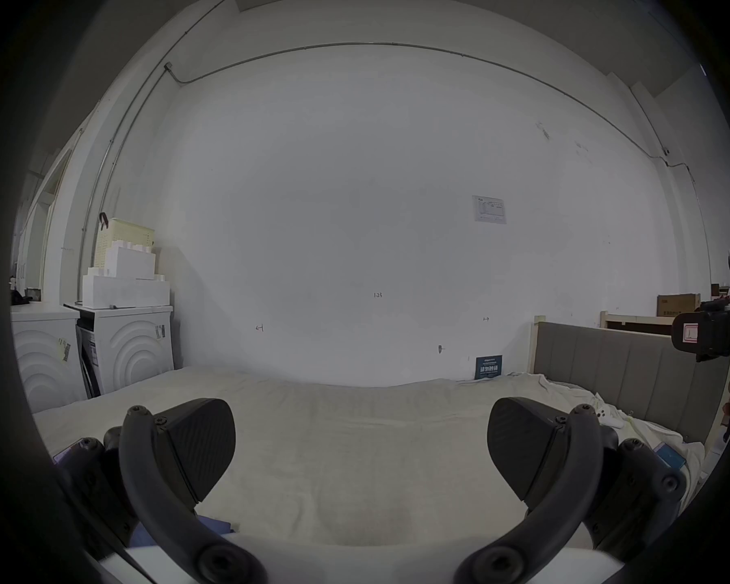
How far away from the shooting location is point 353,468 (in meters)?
0.472

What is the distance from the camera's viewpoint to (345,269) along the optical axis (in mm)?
1171

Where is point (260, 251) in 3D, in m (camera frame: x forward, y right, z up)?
(1.179, -0.580, 0.225)

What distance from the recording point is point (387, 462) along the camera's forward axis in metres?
0.499

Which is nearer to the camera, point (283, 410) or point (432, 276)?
point (283, 410)

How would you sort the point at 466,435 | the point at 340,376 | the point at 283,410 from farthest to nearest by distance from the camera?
the point at 340,376 > the point at 283,410 > the point at 466,435

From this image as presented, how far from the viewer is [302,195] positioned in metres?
1.178

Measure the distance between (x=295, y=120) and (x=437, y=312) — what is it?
4.869 feet

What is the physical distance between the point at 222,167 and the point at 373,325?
4.595 ft

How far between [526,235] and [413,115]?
1.047 metres

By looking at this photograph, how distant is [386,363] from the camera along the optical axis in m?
1.156

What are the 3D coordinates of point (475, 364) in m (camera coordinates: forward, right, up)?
(1.153, 0.615, -0.409)

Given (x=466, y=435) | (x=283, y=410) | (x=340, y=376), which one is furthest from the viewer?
(x=340, y=376)

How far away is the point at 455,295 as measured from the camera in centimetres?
116.8

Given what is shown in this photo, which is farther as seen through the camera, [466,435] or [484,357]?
[484,357]

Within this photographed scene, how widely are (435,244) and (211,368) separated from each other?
1431 mm

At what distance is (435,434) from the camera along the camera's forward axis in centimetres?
62.2

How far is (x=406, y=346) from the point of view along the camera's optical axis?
1160 mm

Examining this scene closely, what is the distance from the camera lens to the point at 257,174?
1183 mm

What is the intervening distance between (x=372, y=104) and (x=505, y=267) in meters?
1.325

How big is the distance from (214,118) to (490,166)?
2056 mm

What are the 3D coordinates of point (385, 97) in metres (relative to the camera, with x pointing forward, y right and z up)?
(1.188, 0.143, 1.312)
